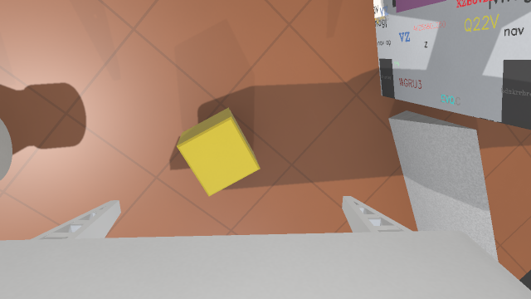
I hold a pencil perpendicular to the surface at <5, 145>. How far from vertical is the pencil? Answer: 90°
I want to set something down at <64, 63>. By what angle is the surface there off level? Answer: 0°
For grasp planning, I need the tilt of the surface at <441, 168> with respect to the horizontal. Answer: 77°
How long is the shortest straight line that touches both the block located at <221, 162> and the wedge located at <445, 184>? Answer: 3.1in
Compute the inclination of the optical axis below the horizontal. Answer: 71°
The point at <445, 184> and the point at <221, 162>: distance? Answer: 4.5in
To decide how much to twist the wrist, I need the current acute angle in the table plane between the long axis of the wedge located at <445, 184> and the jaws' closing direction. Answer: 69°
